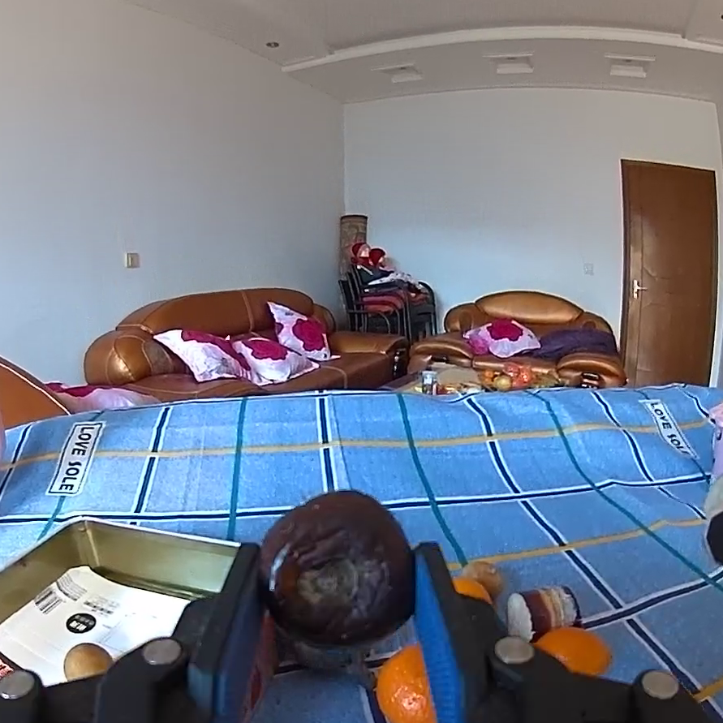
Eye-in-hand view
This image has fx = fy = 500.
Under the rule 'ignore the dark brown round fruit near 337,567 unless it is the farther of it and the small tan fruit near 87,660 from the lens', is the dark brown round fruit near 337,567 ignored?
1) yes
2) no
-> 1
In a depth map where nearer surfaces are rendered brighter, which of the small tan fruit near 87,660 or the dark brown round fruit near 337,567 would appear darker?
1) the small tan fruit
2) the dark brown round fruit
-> 1
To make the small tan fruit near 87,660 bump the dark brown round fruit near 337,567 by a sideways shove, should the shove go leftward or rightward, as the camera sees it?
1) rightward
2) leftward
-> 1
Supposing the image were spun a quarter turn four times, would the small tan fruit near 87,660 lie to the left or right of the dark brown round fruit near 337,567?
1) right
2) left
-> 2
